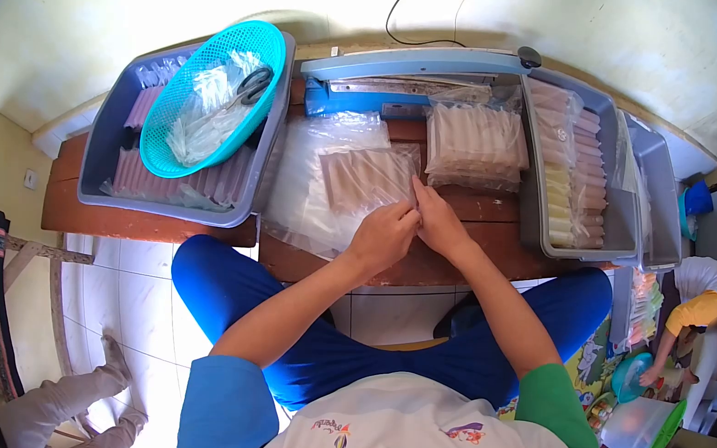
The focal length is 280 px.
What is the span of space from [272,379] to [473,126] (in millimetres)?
550

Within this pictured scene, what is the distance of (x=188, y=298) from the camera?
0.386 metres

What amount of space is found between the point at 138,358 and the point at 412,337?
99.8 centimetres

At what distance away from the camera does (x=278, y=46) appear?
1.214 ft

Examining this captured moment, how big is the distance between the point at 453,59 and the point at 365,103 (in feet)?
0.615

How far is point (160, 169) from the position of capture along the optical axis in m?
0.363

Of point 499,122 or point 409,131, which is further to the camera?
point 409,131

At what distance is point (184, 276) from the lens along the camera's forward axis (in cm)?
38.7

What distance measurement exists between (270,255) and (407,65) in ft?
1.331

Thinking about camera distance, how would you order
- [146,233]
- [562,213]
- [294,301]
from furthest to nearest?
[146,233], [562,213], [294,301]

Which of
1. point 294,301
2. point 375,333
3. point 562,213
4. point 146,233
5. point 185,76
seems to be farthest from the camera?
point 375,333

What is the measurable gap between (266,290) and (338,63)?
39.4cm

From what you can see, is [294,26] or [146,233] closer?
[294,26]

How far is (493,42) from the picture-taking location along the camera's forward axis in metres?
0.465

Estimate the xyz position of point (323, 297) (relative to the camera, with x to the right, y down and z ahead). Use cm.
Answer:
(-4.9, 10.2, 38.0)

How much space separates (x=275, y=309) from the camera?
35.6 centimetres

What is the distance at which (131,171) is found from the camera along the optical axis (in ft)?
1.593

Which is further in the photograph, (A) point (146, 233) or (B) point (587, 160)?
(A) point (146, 233)

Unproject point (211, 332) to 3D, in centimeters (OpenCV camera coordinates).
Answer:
(-23.7, 17.6, 38.7)

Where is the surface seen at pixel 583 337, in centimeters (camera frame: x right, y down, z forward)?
(43.3, 22.3, 38.0)

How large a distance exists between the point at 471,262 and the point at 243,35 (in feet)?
1.835

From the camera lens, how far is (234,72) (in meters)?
0.448

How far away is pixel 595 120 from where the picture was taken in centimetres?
47.1
